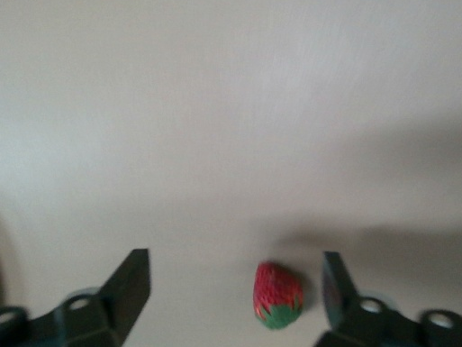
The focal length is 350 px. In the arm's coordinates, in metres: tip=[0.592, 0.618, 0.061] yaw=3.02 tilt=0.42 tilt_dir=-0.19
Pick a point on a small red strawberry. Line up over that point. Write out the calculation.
Small red strawberry: at (278, 294)
Where the gripper would land: (283, 222)
Gap right in the image ≈ 0.003 m
Gap up in the image ≈ -0.039 m
Image right, in the arm's axes = (cos(yaw), sin(yaw)) = (cos(3.02), sin(3.02)) = (-0.993, 0.121)
Image up, in the arm's axes = (-sin(yaw), cos(yaw)) = (-0.121, -0.993)
Move = gap right × image right + gap up × image up = 0.003 × (-0.993, 0.121) + (-0.039) × (-0.121, -0.993) = (0.002, 0.039) m
Target = tip + move = (0.592, 0.618) + (0.002, 0.039) = (0.594, 0.657) m
Length of the move = √(0.002² + 0.039²) = 0.039 m
Lined up to begin with (within 0.02 m)? 0.039 ≥ 0.02, so no
